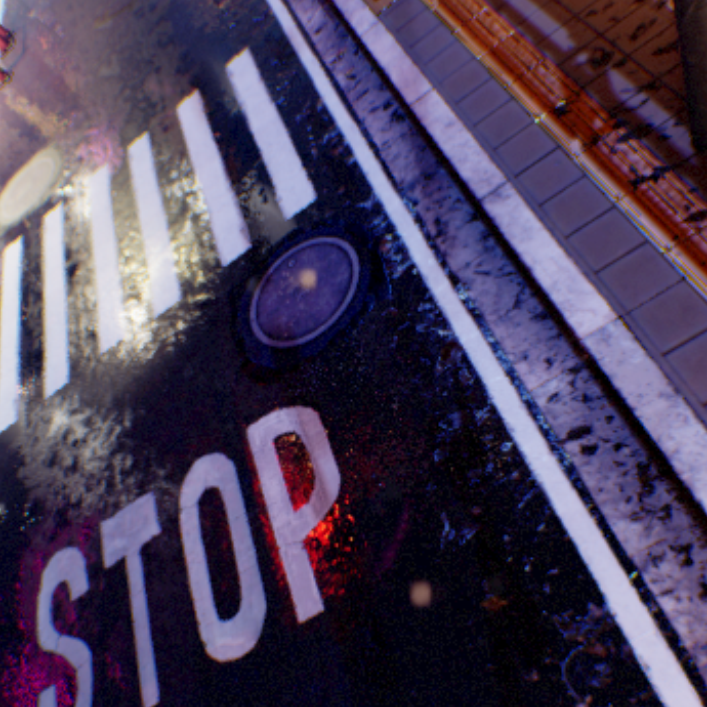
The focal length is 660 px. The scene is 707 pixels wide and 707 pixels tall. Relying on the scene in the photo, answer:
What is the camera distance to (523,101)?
4.79 m

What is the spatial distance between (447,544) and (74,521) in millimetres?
3352

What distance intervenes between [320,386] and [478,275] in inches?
52.6

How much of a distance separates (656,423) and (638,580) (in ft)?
2.50

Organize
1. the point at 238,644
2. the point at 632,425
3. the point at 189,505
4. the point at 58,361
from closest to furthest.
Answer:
the point at 632,425, the point at 238,644, the point at 189,505, the point at 58,361

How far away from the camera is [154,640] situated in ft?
14.1

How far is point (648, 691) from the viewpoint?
2.77 m

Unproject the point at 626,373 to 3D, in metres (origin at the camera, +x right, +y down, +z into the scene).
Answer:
(1.40, 0.12, 3.37)

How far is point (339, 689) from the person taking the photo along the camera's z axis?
348 cm

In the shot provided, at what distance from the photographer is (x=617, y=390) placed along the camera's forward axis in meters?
3.35

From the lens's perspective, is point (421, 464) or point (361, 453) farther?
point (361, 453)

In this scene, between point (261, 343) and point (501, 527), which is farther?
point (261, 343)

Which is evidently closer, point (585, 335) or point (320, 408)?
point (585, 335)

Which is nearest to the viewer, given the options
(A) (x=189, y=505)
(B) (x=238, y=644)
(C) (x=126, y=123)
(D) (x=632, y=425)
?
(D) (x=632, y=425)

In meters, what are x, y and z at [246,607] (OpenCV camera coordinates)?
(-0.68, 1.64, 4.06)

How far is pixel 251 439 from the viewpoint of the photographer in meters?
4.79

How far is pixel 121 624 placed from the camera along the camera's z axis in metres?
4.52

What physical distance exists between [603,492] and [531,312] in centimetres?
125

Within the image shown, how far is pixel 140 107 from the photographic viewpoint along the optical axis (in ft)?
28.7

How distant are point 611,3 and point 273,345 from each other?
3.43 metres

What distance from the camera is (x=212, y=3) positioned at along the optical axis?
920cm

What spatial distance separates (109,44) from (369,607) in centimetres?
995

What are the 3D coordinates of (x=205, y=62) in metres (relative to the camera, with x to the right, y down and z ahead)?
(-1.80, -3.50, 8.38)
